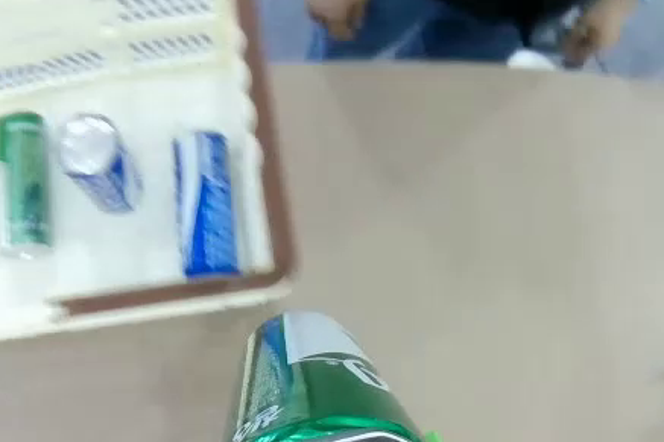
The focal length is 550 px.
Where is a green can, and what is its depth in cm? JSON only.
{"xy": [22, 138], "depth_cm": 46.0}
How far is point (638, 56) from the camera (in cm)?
142.8
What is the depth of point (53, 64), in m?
0.46
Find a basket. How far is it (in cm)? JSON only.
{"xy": [140, 37], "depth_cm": 44.5}
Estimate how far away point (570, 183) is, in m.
0.60
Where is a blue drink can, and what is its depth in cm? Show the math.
Location: (204, 192)
Endpoints: (177, 206), (231, 200)
Size in the image = sqrt((231 - 177)^2 + (206 - 200)^2) = 54 px
Physical size ≈ 4.9 cm
Depth = focal length * physical size / size in the image = 550 * 4.9 / 54 = 49.9 cm
